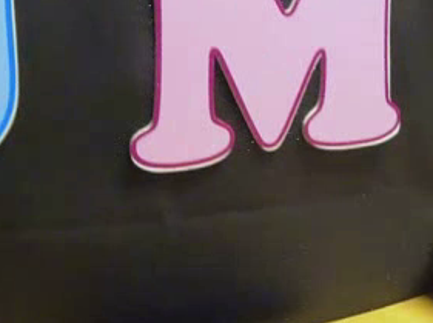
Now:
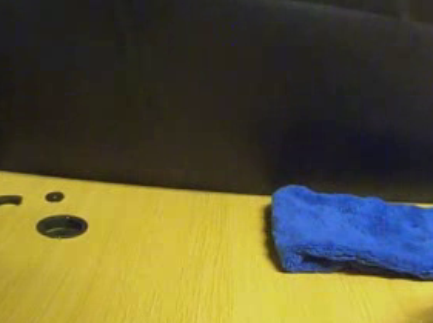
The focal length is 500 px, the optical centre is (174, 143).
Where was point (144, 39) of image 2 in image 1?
out of view
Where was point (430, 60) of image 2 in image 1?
[203, 243]
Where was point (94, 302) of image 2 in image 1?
out of view
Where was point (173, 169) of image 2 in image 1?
out of view
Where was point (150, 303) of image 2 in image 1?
out of view
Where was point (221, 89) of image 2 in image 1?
[22, 300]
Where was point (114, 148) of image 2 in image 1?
out of view
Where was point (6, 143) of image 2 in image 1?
out of view
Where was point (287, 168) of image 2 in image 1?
out of view
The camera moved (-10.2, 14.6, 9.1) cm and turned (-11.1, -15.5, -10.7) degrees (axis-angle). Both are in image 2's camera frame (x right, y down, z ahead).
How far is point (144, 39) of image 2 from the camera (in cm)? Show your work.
Match in image 1: out of view, so can't triangulate
Depth by eye ≈ 51.1 cm
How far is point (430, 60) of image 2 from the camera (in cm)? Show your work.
Match in image 1: (203, 243)
Lens distortion: too large to triangulate
Depth by eye ≈ 49.2 cm
